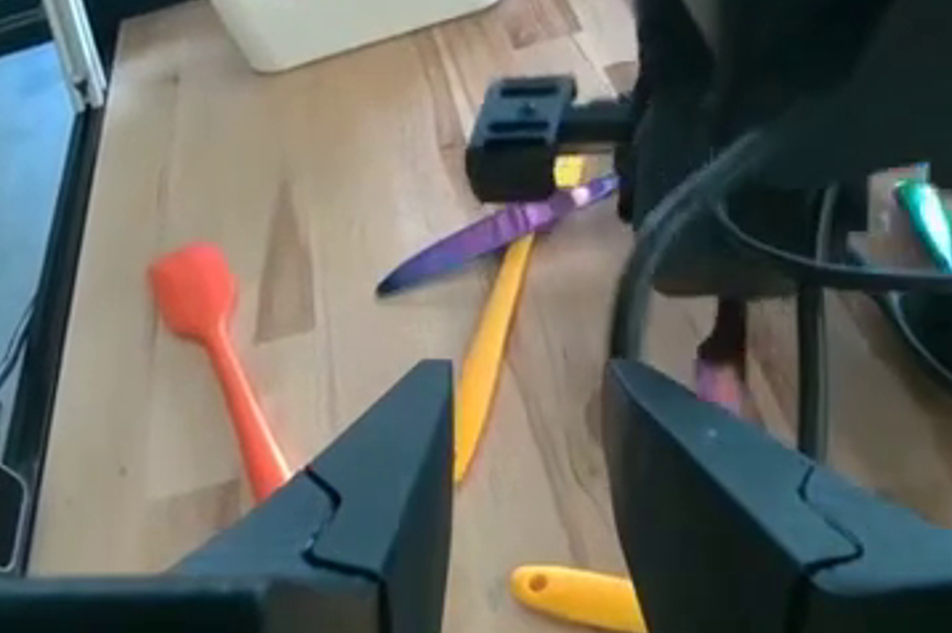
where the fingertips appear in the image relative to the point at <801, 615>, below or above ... above
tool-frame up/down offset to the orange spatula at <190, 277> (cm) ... 11.8 down
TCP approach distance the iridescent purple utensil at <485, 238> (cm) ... 29.6
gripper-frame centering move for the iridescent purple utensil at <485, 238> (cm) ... 0.2 right; 9.0 down
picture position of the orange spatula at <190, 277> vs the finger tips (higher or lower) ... higher
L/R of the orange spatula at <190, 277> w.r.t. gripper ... left
